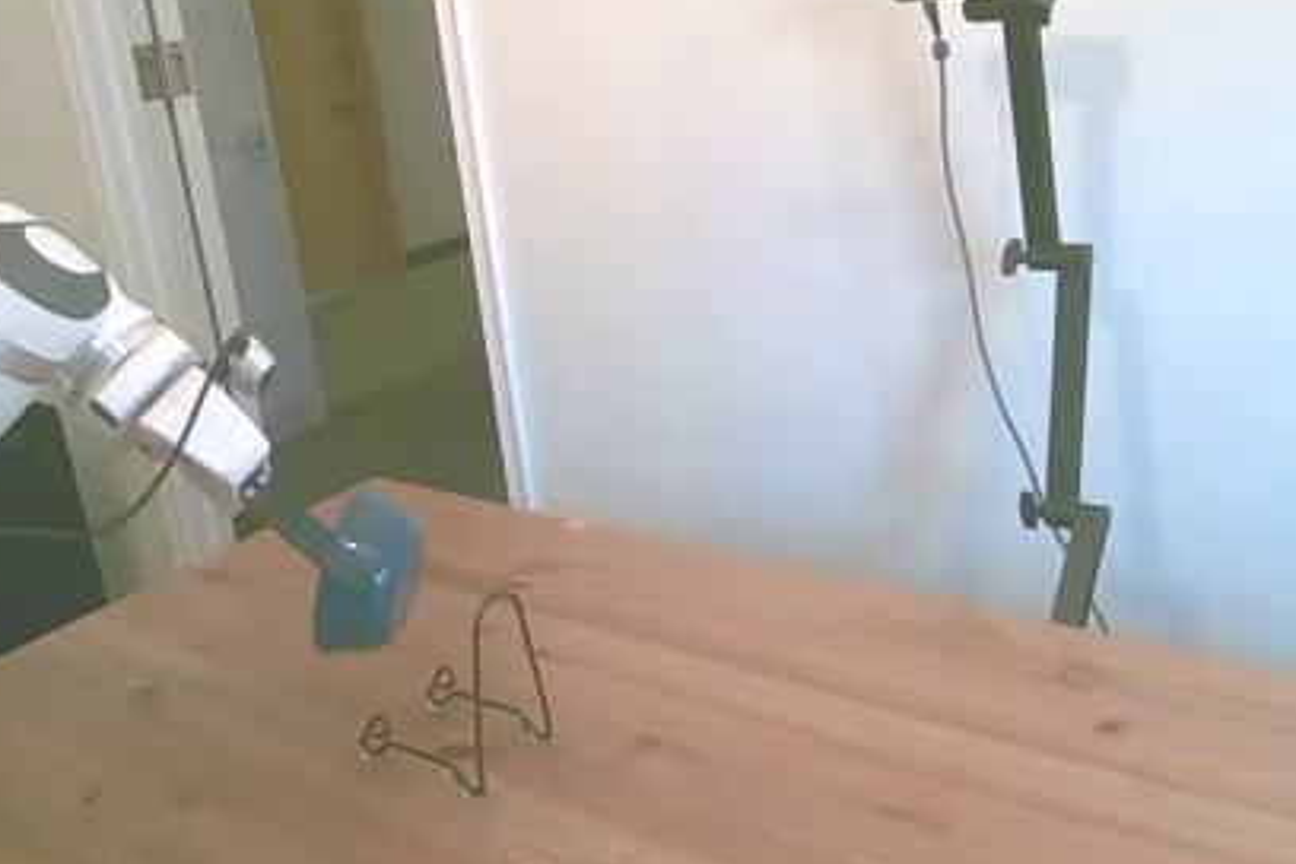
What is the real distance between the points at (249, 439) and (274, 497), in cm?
8.6
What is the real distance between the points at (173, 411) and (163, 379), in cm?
2.7
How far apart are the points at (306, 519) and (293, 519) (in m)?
0.009
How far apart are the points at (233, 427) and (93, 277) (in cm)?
12.6
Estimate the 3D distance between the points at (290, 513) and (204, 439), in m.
0.105
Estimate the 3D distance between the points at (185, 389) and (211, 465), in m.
0.051
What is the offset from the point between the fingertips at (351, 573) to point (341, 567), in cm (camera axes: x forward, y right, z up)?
-0.9, -0.5, 0.6
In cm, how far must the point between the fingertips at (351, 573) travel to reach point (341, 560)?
1.4
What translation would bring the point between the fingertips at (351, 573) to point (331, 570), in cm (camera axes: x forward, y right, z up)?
-1.1, -1.1, 0.4
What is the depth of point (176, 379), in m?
0.775
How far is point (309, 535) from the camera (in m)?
0.846
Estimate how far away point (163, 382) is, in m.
0.783
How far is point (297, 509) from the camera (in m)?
0.844
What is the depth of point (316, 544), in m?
0.847
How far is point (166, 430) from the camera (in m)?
0.759
